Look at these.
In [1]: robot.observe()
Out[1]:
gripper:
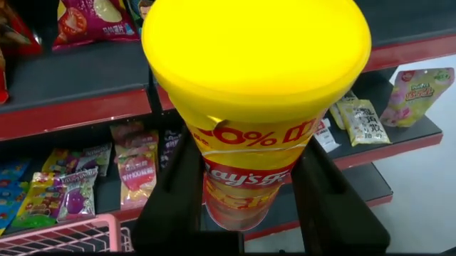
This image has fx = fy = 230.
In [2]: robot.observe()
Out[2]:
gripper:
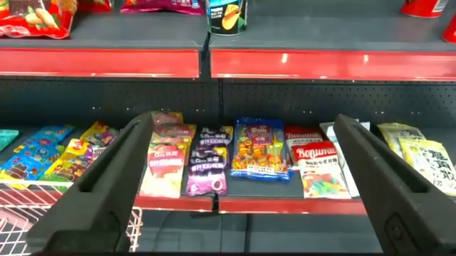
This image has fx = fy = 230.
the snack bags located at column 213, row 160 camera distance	67.9 cm.
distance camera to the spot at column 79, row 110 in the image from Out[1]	35.5 cm.
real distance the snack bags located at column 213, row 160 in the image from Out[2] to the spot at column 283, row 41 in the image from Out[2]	42.4 cm.
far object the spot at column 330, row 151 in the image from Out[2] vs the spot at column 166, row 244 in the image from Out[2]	The spot at column 166, row 244 in the image from Out[2].
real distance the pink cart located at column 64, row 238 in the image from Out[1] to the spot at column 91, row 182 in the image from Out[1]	24.7 cm.
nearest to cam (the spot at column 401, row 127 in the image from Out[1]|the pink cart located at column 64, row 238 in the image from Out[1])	The pink cart located at column 64, row 238 in the image from Out[1].
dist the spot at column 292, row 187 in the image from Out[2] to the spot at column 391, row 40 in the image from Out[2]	41.4 cm.
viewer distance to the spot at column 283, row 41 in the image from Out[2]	33.5 cm.
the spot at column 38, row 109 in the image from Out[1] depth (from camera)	34.6 cm.
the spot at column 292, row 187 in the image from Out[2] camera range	62.7 cm.
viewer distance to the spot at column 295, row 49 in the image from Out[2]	32.2 cm.
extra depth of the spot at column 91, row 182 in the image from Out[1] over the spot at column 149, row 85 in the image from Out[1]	31.8 cm.
